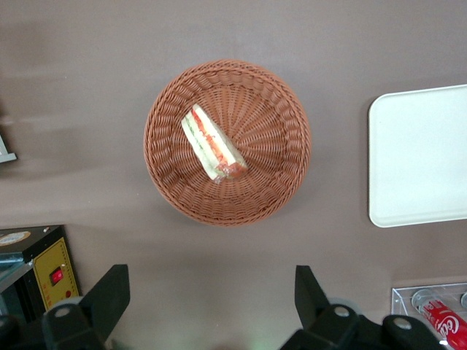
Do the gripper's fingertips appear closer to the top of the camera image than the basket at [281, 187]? no
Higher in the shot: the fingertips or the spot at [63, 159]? the spot at [63, 159]
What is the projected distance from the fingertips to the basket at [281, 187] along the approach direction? about 0.363 m
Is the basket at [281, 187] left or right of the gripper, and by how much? 0.099 m to the right
